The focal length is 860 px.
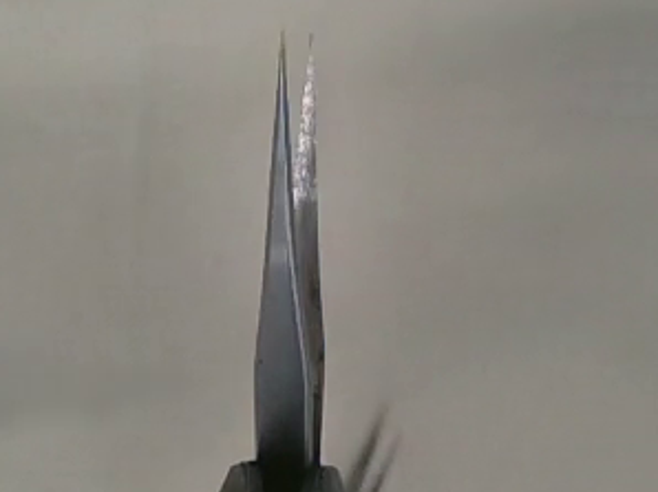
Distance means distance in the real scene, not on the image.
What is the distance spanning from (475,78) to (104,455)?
0.128 metres

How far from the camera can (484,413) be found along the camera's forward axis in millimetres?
223

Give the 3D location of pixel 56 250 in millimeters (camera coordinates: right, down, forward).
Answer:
(-63, 1, 199)

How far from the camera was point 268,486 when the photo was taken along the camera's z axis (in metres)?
0.129

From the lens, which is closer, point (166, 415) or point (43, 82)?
point (43, 82)

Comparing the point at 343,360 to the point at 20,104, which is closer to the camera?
the point at 20,104

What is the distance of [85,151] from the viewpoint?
19.5cm

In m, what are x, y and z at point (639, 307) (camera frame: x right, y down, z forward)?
(0.081, 0.016, 0.222)

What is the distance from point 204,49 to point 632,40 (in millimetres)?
100

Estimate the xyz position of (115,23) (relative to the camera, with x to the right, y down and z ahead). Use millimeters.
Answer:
(-46, -47, 191)

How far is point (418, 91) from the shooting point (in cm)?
20.3

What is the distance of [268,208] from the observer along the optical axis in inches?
8.02

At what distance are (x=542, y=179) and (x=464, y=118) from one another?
0.98 inches

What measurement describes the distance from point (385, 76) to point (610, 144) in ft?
0.192

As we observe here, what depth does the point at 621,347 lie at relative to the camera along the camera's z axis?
0.224 m

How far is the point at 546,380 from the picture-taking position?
0.223 metres

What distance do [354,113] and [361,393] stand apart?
7.0 centimetres

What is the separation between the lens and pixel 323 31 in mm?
197

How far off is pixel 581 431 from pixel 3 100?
0.165m

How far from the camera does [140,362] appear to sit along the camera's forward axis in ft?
0.681
